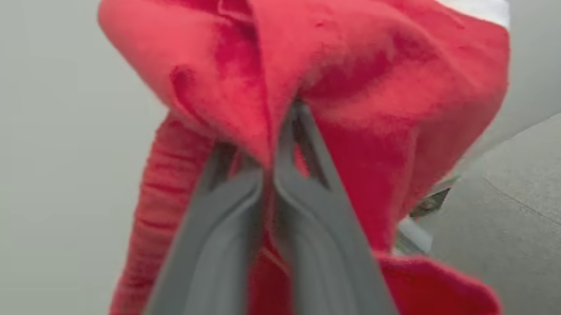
Determine whether the surface at x=82, y=178 is located at a distance greater than 200 cm from the camera. True or false? false
I'm trying to tell which is farther from the camera, the surface at x=523, y=244 or the surface at x=169, y=297. the surface at x=523, y=244
I need the actual distance from the surface at x=169, y=297 to the surface at x=445, y=249, not the on-screen one. 59.4 cm
How much distance separates the camera from the surface at x=281, y=81? 9.2 cm
Could you check if the surface at x=445, y=249 is closer to the camera than 100 cm? True or false? true
In this picture, how far from the camera is the surface at x=541, y=219? 51.1 cm
How far from the camera would you say the surface at x=444, y=7 is? 14.3 cm
